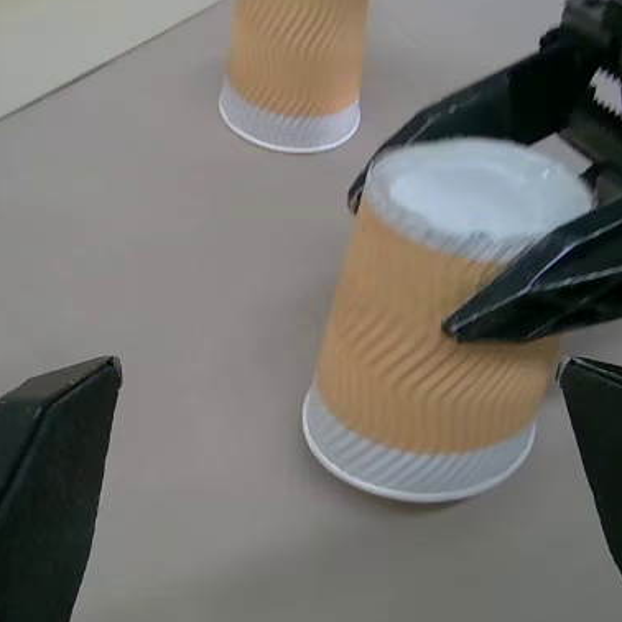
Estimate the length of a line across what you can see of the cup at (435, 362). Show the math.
Real size ≈ 10.2 cm
Endpoints: (399, 498), (497, 139)
Size in the image = √((497 - 399)² + (498 - 139)²) = 372 px
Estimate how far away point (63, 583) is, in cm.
7.7
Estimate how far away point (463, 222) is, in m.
0.143
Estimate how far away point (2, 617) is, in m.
0.062
